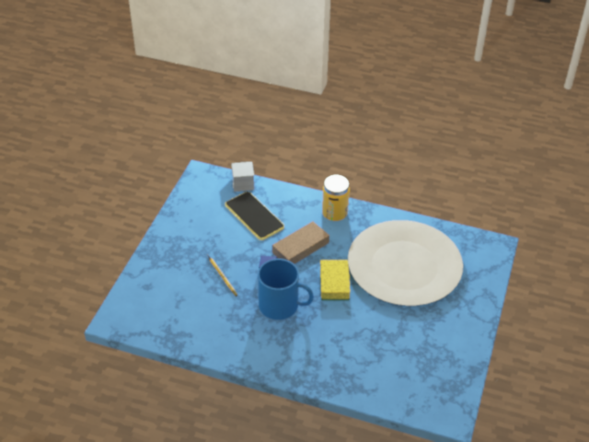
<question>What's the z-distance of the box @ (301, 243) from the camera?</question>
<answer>2.24 m</answer>
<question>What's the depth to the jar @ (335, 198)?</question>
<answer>2.27 m</answer>
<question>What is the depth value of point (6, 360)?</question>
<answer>2.83 m</answer>
